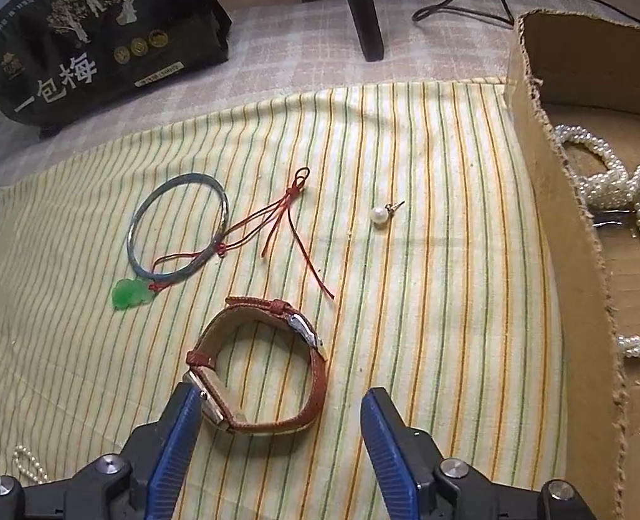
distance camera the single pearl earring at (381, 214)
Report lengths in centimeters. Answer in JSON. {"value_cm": 18.4}
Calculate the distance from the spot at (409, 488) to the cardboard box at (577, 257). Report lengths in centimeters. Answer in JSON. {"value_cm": 9.6}
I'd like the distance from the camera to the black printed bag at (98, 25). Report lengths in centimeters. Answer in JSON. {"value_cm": 23.4}
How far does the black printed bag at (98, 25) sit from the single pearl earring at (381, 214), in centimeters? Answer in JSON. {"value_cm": 27.5}
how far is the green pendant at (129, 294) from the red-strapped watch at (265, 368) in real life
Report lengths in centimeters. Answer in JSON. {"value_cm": 9.6}
